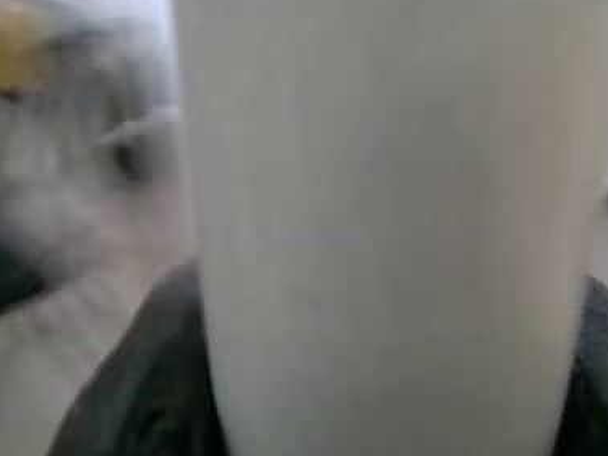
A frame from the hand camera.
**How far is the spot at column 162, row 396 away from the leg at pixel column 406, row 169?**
around 0.031 metres

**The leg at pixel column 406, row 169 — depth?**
around 0.051 metres

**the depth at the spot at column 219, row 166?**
around 0.055 metres

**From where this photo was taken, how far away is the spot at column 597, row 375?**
around 0.062 metres

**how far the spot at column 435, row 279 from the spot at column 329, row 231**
around 0.009 metres

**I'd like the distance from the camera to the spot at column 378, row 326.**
around 0.054 metres

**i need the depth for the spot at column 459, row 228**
around 0.052 metres

